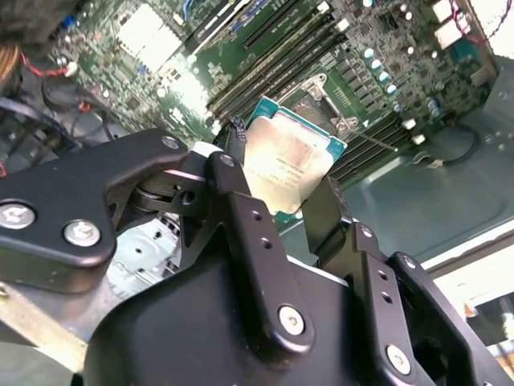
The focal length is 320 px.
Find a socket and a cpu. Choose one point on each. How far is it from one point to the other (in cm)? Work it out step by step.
Socket: pixel (324, 89), depth ≈ 30.9 cm
Cpu: pixel (289, 158), depth ≈ 15.0 cm
Offset in the image plane ≈ 9.7 cm
Depth offset = 30.9 - 15.0 = 15.9 cm
Total distance = √(offset in the image plane² + depth offset²) = √(9.7² + 15.9²) = 18.6 cm
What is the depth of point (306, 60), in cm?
29.6
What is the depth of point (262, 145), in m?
0.147
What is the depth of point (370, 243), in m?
0.119
